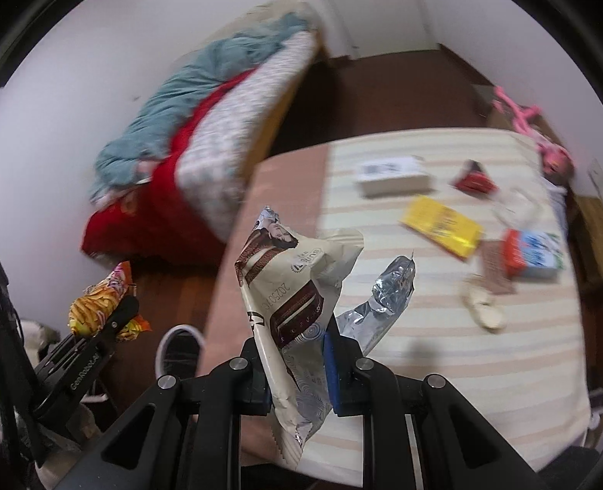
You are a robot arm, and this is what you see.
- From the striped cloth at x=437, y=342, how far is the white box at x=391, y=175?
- 222 mm
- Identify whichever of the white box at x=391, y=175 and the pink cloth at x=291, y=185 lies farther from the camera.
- the pink cloth
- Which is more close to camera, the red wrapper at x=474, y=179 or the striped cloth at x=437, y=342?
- the striped cloth
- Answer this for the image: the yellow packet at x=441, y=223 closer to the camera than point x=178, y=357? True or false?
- true
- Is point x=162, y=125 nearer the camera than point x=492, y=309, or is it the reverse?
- point x=492, y=309
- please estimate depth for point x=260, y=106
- 655 mm
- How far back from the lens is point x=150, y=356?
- 971 mm
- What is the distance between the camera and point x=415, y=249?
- 274 mm
